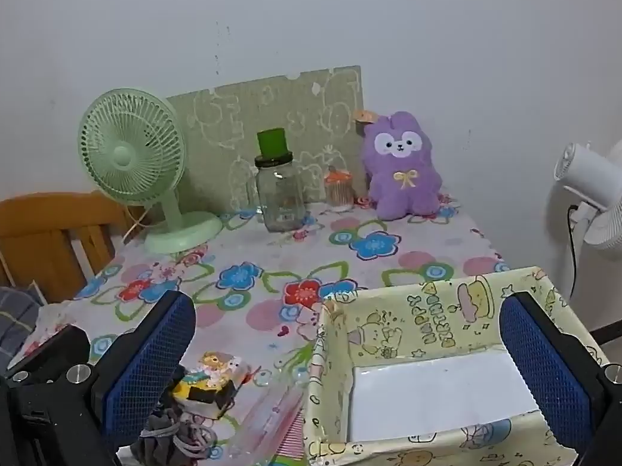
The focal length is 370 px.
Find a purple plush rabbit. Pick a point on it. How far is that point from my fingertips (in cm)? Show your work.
Where the fingertips would meet: pixel (349, 291), depth: about 12.9 cm
Purple plush rabbit: pixel (397, 151), depth: about 68.0 cm
Forward = object depth - fingertip depth = 68.0 - 12.9 = 55.1 cm
Right of the fingertips: about 9.4 cm
Down from the fingertips: about -10.9 cm
Distance = sqrt(forward^2 + right^2 + down^2) = sqrt(55.1^2 + 9.4^2 + (-10.9)^2) = 56.9 cm
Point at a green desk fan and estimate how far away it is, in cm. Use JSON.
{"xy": [132, 148], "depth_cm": 53.5}
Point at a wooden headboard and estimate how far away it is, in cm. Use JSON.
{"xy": [42, 221], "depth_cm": 77.5}
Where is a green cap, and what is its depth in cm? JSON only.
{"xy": [271, 140], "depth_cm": 64.3}
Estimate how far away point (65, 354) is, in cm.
10.3
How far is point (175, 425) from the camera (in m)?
0.239
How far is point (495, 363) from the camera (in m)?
0.299
